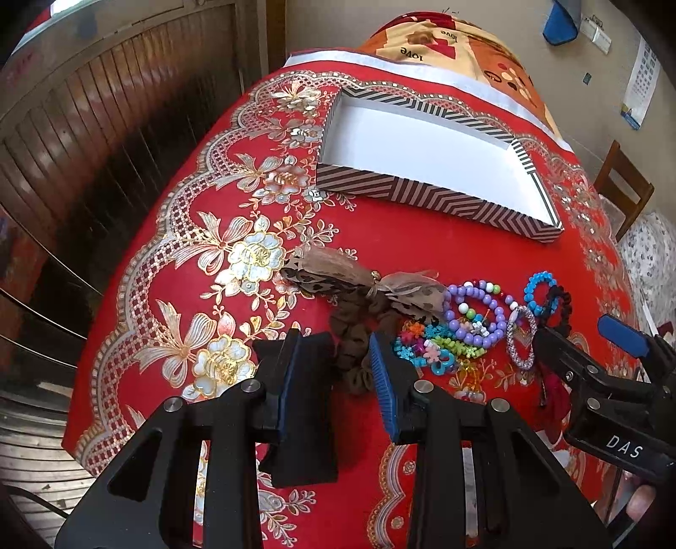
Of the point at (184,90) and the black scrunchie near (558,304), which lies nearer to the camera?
the black scrunchie near (558,304)
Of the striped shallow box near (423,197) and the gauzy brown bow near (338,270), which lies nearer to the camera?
the gauzy brown bow
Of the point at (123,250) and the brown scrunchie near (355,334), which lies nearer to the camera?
the brown scrunchie near (355,334)
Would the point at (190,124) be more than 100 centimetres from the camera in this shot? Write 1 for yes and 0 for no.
0
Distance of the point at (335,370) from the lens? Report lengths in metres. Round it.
0.17 metres
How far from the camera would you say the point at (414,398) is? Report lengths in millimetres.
74 millimetres
